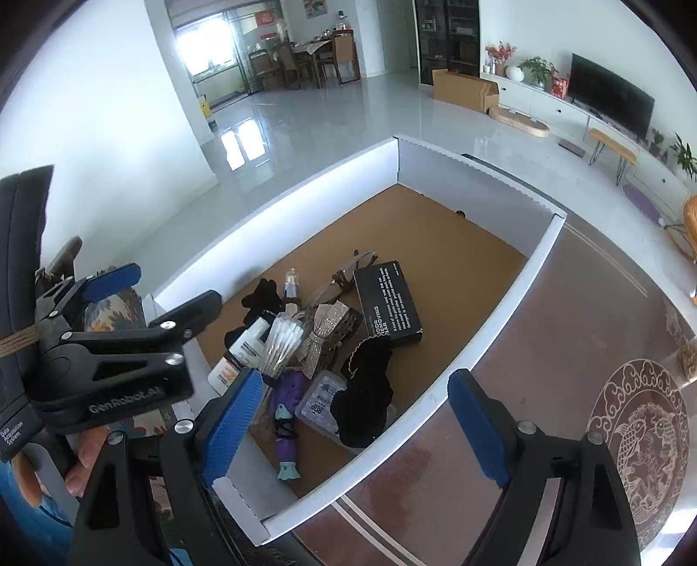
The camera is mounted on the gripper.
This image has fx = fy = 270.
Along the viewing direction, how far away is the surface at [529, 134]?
167.8 cm
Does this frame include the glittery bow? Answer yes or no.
Yes
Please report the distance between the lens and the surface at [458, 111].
197.1 cm
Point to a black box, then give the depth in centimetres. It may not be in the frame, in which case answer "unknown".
[387, 302], 31.2 cm
